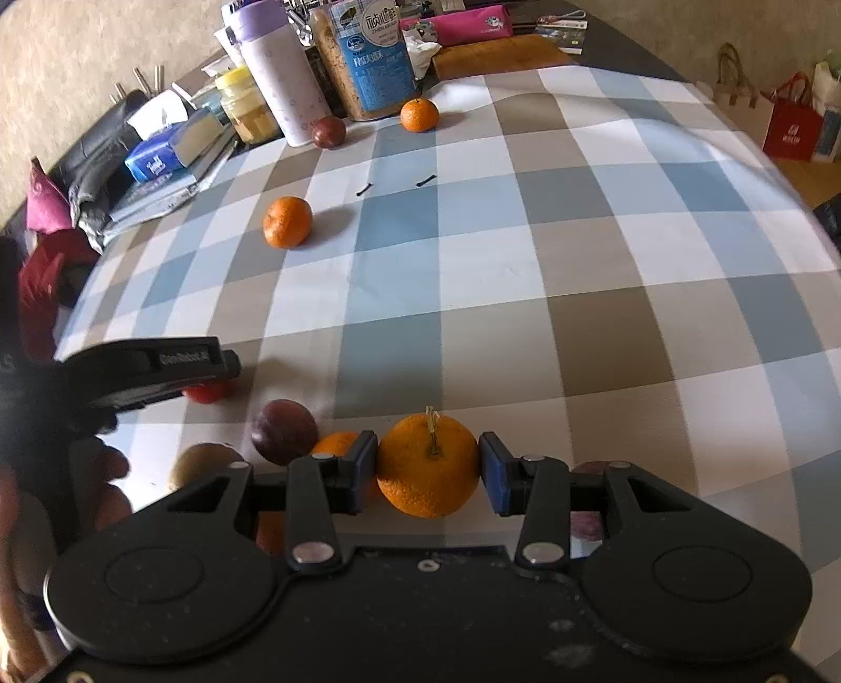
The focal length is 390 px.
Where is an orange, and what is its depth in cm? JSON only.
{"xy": [427, 471], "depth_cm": 11.7}
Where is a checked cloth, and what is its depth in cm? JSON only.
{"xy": [605, 278], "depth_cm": 21.9}
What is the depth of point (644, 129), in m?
0.281
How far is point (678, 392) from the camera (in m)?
0.175
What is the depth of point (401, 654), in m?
0.037
